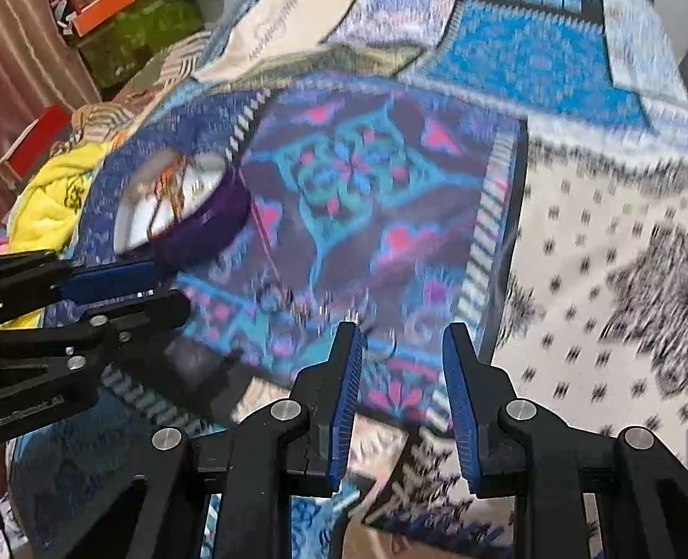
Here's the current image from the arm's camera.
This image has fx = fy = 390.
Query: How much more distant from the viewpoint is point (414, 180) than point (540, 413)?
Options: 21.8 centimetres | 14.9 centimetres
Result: 14.9 centimetres
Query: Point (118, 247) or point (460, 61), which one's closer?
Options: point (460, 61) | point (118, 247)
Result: point (118, 247)
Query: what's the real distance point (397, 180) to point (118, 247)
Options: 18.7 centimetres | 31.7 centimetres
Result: 18.7 centimetres
